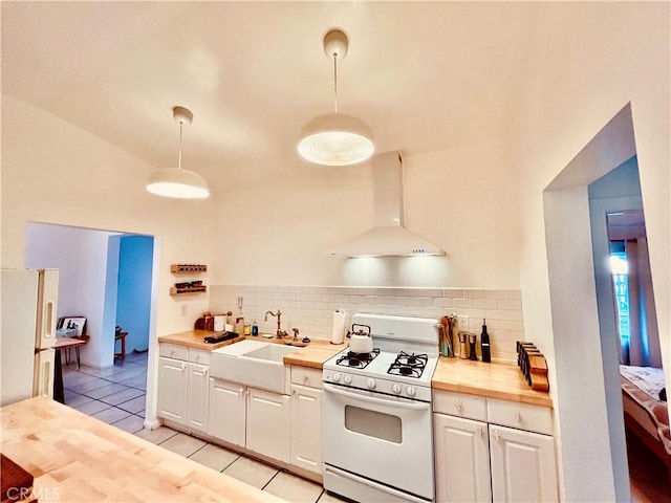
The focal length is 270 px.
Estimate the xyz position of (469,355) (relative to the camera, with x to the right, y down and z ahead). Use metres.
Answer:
(1.09, 0.85, 2.19)

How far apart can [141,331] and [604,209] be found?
7.21 meters

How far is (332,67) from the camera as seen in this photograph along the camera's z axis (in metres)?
1.67

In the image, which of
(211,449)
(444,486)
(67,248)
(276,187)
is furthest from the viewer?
(67,248)

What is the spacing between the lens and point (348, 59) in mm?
1590

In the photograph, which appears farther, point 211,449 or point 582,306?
point 211,449

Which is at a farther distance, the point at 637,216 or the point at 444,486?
the point at 637,216

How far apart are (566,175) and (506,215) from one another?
103 centimetres

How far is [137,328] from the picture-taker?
18.2 ft

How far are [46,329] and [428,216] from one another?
3.09m

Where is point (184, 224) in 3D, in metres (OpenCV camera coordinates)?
(-1.84, -0.32, 3.26)

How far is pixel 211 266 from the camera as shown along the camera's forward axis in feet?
11.8

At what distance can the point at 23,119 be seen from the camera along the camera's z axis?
6.66 ft

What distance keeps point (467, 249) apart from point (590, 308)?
1005 mm

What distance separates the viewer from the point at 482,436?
162 centimetres

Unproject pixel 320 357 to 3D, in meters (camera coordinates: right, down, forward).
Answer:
(-0.13, 0.88, 2.22)

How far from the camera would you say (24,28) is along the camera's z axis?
1475 mm

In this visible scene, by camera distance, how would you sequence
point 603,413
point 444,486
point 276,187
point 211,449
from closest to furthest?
point 603,413 → point 444,486 → point 211,449 → point 276,187

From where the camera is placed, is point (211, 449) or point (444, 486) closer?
point (444, 486)

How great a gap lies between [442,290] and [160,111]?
9.09ft

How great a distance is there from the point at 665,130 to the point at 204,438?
11.8ft

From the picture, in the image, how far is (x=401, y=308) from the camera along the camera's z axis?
253 cm

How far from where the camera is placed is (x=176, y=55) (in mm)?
1624
